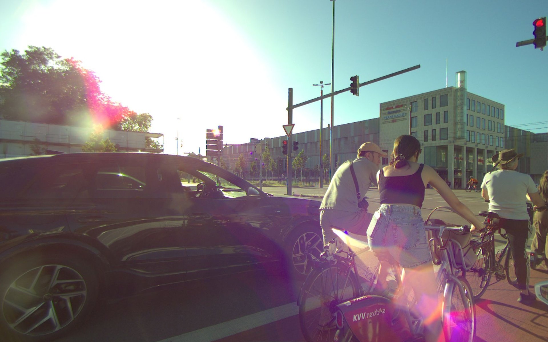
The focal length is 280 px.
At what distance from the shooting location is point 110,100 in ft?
204

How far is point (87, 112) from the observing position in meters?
49.6

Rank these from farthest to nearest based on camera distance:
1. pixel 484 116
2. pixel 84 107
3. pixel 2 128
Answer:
pixel 484 116, pixel 84 107, pixel 2 128

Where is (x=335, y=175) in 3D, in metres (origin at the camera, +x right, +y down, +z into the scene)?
(0.56, 0.03, 2.62)

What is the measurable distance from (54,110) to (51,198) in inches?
2187

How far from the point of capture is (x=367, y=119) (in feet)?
253

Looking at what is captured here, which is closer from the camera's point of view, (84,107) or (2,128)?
(2,128)

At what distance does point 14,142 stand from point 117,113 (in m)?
25.8

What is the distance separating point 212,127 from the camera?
1295 inches

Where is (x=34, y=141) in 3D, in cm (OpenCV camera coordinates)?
(-3084, -384, 3584)

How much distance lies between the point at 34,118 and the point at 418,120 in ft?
245

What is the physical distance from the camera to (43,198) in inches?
99.2

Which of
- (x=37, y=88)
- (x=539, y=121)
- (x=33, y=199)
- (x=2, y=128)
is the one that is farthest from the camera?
(x=37, y=88)

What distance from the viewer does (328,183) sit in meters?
2.57

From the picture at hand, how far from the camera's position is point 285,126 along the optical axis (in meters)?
16.4

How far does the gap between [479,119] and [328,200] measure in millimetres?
81973

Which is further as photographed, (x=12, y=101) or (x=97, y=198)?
(x=12, y=101)

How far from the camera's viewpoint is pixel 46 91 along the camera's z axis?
44.9 metres

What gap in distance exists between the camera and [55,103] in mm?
51805

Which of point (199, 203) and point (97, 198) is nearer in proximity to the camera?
point (97, 198)

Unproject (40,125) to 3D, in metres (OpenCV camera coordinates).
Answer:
(-32.58, -6.26, 38.79)

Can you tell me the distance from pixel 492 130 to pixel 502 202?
86.0 metres

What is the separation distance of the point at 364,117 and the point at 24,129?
234 feet
